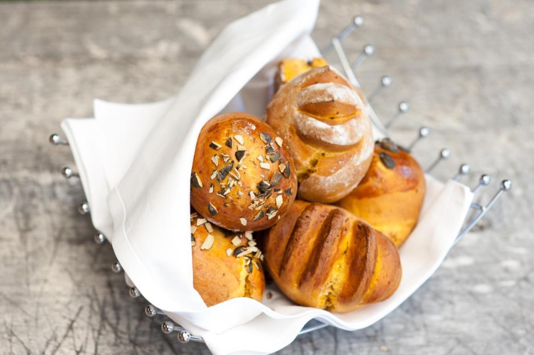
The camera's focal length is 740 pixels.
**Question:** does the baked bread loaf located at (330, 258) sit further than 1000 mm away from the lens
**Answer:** nope

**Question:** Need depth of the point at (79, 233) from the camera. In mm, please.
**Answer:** 567 mm, roughly.

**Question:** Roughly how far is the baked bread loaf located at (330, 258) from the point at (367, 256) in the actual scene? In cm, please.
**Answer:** I get 2.3 cm.

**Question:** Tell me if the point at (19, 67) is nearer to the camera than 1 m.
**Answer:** yep

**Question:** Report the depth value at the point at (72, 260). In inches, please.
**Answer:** 21.7 in, roughly.

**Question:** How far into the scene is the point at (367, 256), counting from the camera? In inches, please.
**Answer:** Looks like 18.7 in.

